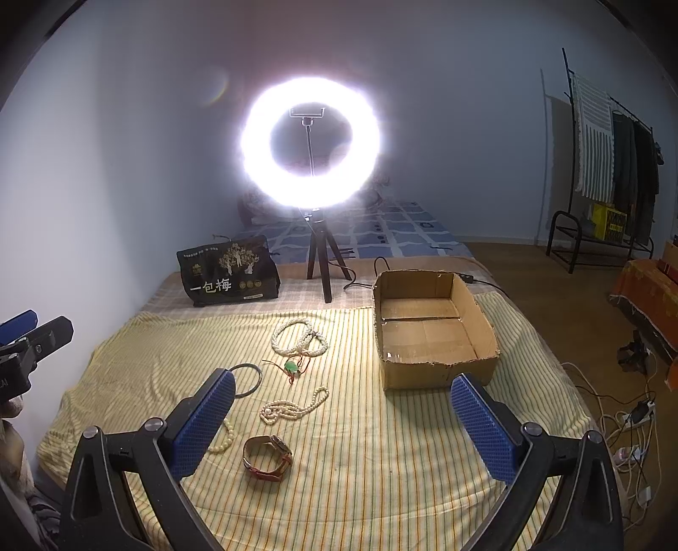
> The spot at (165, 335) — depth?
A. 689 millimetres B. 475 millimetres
B
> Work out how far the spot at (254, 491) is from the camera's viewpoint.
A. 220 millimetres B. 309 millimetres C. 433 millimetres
A
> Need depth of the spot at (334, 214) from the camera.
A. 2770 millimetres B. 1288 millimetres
B
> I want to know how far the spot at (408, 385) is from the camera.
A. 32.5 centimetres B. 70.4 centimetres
A
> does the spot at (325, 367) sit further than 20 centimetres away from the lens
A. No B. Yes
B
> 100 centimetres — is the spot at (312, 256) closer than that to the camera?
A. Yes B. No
A
